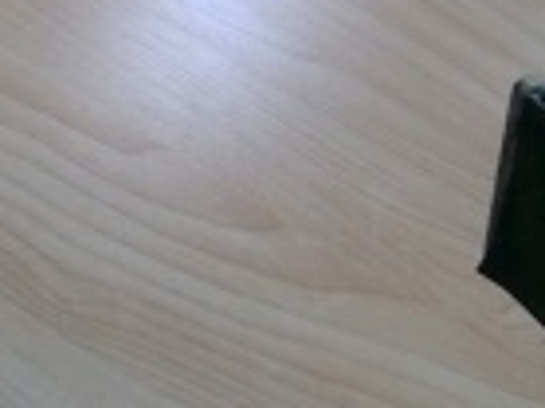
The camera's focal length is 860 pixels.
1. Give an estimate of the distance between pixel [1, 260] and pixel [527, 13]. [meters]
0.361 metres
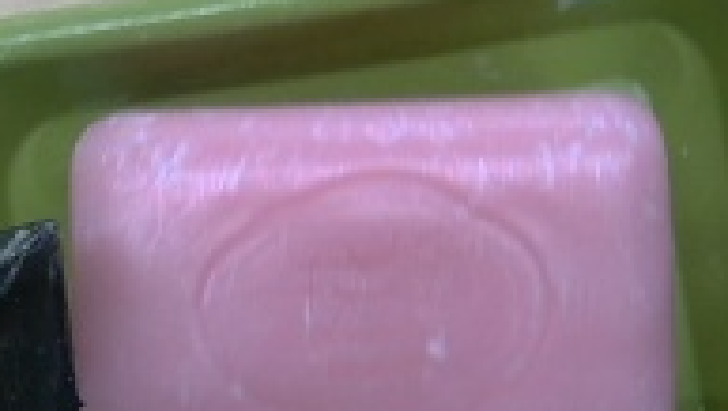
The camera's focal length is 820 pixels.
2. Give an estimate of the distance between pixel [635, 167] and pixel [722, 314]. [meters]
0.040 metres
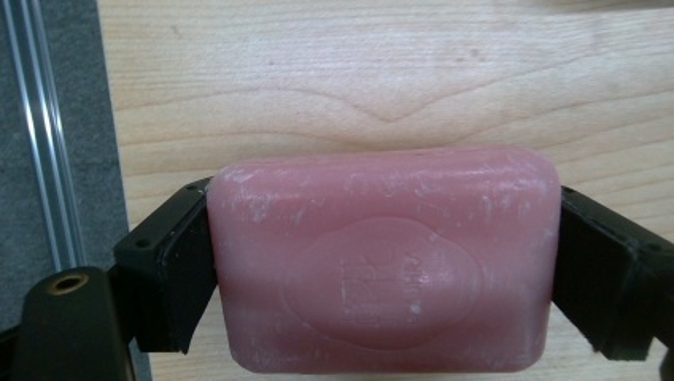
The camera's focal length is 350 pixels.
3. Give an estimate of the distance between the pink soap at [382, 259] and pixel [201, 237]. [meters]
0.041 metres
